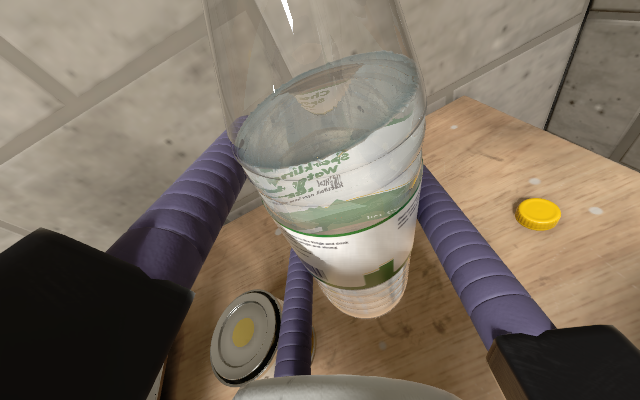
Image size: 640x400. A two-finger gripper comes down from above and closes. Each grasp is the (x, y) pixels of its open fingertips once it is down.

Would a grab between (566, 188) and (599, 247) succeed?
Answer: No

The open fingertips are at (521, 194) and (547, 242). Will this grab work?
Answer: Yes

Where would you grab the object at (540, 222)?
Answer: [[502, 206], [574, 227]]

